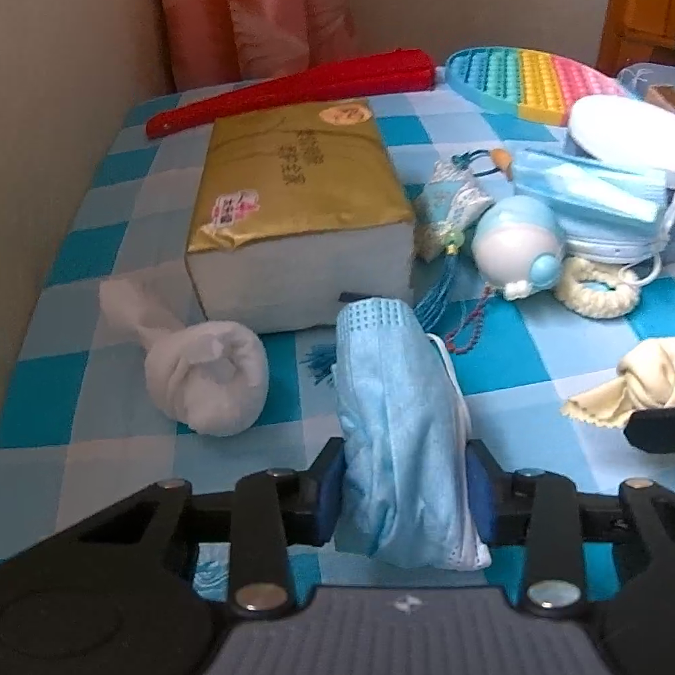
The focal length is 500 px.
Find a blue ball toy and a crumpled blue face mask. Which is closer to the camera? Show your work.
Blue ball toy: pixel (514, 244), depth ≈ 22.8 cm
Crumpled blue face mask: pixel (395, 418), depth ≈ 13.9 cm
Comparison: 13.9 < 22.8
Closer to the camera: crumpled blue face mask
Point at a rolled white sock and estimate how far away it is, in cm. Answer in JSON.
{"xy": [198, 365], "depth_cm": 18.2}
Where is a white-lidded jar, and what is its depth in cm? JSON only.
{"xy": [647, 144], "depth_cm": 24.3}
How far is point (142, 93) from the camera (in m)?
0.450
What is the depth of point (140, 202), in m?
0.308
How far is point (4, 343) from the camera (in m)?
0.205
